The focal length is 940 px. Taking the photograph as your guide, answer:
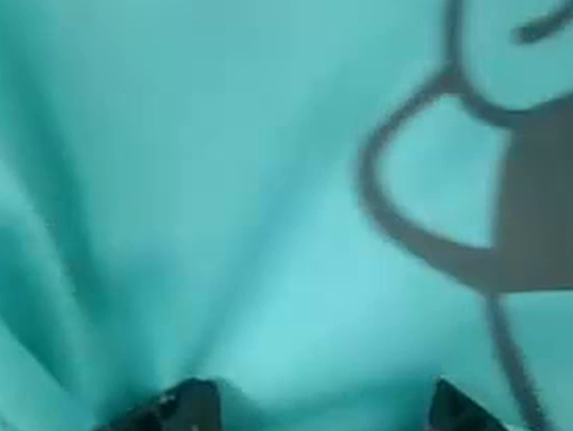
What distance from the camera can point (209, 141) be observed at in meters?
0.127

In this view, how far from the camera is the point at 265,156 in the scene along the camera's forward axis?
0.420ft

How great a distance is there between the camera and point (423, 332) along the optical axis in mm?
133

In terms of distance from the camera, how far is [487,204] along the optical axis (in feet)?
0.432

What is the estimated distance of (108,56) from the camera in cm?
12.3

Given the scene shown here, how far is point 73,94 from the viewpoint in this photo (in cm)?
12.3

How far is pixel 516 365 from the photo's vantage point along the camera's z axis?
0.134 m

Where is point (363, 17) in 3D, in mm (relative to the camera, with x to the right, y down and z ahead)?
(10, -26, 126)

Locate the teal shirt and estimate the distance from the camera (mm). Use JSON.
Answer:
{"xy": [216, 73], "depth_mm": 126}

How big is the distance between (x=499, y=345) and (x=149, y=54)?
0.063m

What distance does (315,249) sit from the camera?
130mm

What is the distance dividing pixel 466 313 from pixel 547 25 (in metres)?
0.041

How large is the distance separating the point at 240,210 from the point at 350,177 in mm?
16

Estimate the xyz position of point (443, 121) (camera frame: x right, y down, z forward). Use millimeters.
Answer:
(21, -13, 130)
